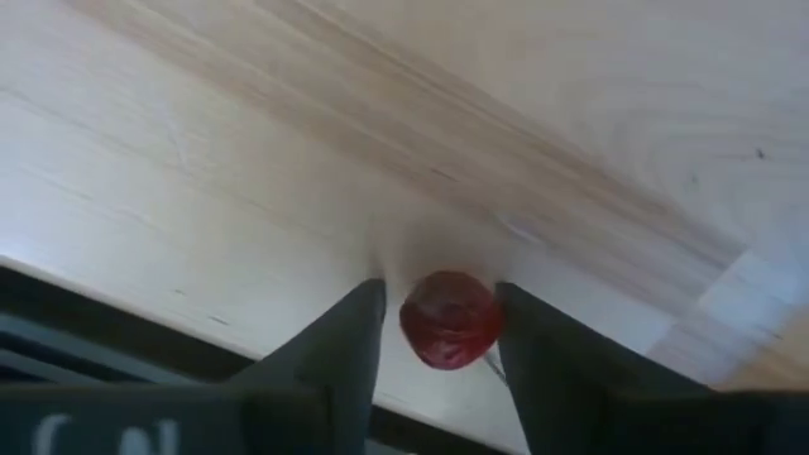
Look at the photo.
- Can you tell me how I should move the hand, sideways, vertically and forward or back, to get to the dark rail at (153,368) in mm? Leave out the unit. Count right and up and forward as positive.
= [-83, -23, -1]
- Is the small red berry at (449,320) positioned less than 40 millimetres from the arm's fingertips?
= yes
